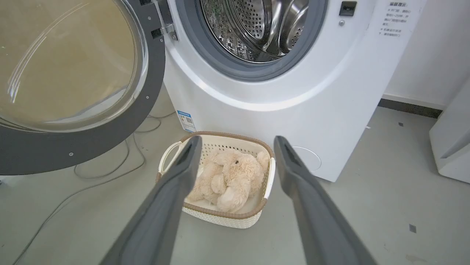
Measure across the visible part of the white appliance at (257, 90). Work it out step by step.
Physical span ≈ 61.1 cm
Edge pixels: (167, 90), (383, 90)
Span in pixels = 383 − 167 = 216 px
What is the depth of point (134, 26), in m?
0.409
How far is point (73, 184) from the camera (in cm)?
68.2
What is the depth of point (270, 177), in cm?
43.1
